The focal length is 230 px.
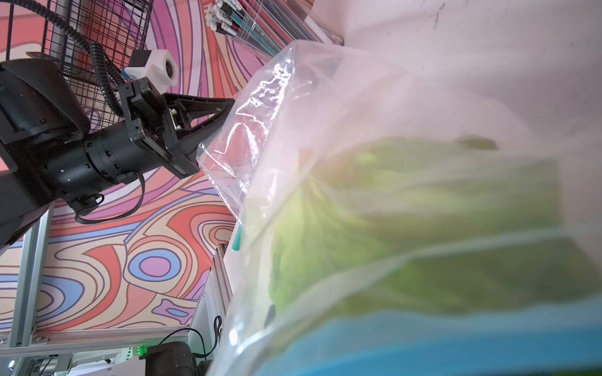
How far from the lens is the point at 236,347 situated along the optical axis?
153mm

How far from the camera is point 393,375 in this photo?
63 mm

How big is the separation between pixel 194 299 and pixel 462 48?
0.75 m

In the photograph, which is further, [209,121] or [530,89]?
[209,121]

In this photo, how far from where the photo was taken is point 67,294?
47.4 cm

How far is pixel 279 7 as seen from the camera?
0.29m

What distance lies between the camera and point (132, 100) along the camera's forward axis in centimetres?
20.9

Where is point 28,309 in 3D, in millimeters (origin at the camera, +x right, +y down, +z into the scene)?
(-563, 235, 425)

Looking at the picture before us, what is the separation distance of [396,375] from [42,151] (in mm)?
333

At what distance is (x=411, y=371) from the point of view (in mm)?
67

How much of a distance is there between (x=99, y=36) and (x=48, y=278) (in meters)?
0.47

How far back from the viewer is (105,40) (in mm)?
367

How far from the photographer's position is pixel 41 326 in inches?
18.48

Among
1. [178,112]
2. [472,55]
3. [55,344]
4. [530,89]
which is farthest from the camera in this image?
[55,344]

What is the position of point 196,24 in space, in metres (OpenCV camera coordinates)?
(-0.207, -0.300, 0.431)

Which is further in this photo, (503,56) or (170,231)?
(170,231)

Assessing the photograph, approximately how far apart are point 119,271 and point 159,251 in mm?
95

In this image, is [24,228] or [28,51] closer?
[24,228]

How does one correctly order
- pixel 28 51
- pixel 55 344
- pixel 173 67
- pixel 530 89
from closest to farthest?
pixel 530 89
pixel 173 67
pixel 28 51
pixel 55 344

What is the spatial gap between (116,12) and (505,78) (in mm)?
541

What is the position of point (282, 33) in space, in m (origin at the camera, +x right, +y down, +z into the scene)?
(-0.026, -0.195, 0.305)

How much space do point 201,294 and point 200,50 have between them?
58.6cm

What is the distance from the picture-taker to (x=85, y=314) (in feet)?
1.67
